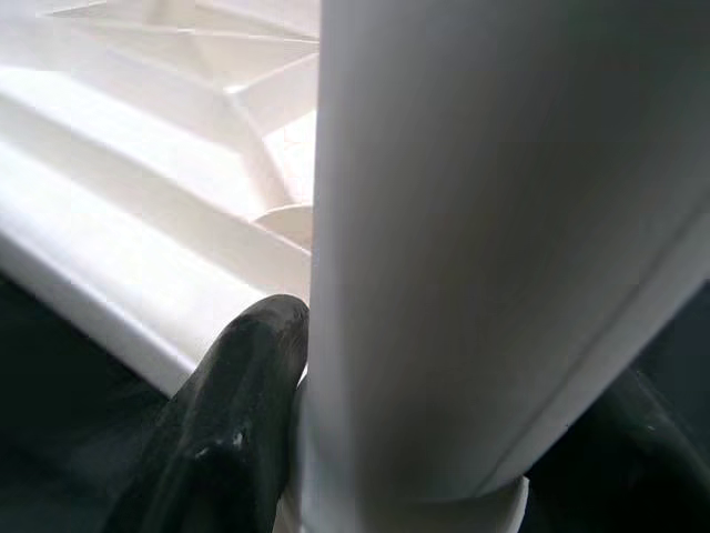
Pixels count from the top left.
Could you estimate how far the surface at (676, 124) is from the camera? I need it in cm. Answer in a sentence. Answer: The distance between the lens and the surface at (676, 124) is 4 cm.
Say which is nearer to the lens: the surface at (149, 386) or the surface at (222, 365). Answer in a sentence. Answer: Out of the surface at (149, 386) and the surface at (222, 365), closest to the camera is the surface at (222, 365).
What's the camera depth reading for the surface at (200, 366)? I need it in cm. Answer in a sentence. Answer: The surface at (200, 366) lies at roughly 7 cm from the camera.
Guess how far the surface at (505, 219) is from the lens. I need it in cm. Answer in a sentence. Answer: The depth of the surface at (505, 219) is 5 cm.
